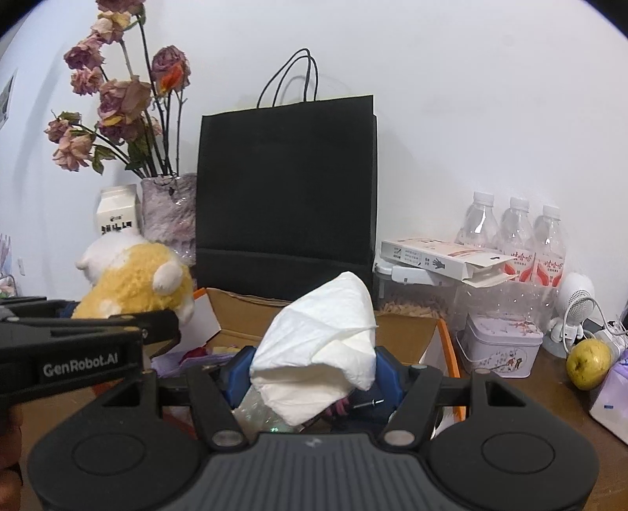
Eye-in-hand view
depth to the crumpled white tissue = 0.121 m.
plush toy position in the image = (133, 283)
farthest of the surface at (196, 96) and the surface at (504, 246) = The surface at (196, 96).
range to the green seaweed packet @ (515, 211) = No green seaweed packet visible.
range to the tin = 0.300 m.
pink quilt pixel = Not found.
